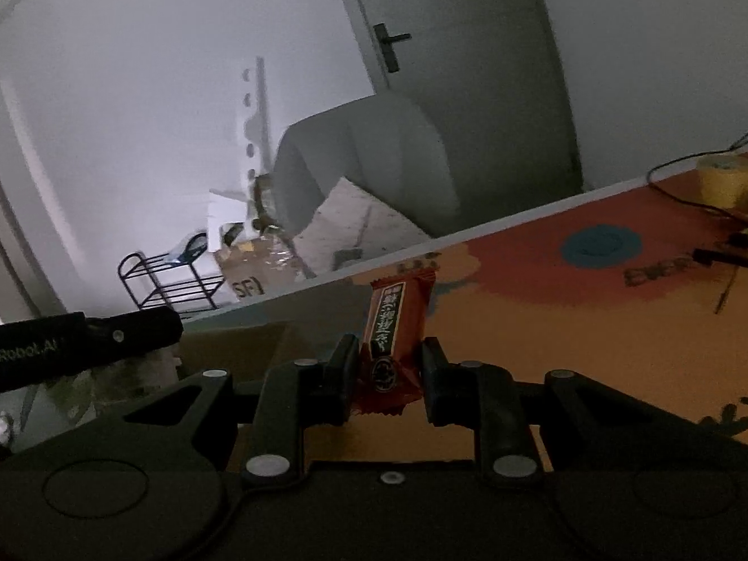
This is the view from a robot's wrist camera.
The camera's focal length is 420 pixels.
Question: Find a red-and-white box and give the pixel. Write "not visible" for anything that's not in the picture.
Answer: not visible

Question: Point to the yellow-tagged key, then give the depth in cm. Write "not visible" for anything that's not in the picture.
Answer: not visible

Question: depth from camera for the cardboard box @ <246, 345>
Give it in cm. Just the number. Write "not visible" for anything that's not in the picture.
Answer: 30.3

Question: From this photo, how wide is the red-orange snack bar wrapper? Give it in cm. Just the number. Write "not visible" for anything that's not in the picture.
Answer: 1.8

Question: Give a pixel on the yellow tape roll, and its distance along the optical axis in cm. Write "not visible" for anything that's not in the picture.
Answer: <725, 179>, 35.8 centimetres

